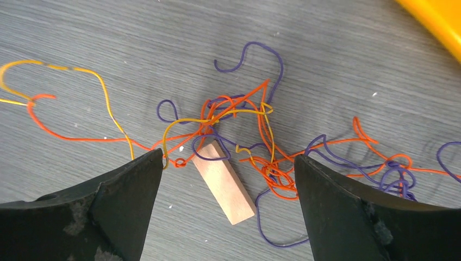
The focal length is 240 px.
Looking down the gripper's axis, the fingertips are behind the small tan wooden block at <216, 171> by 0.023 m.
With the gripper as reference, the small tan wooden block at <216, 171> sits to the left.
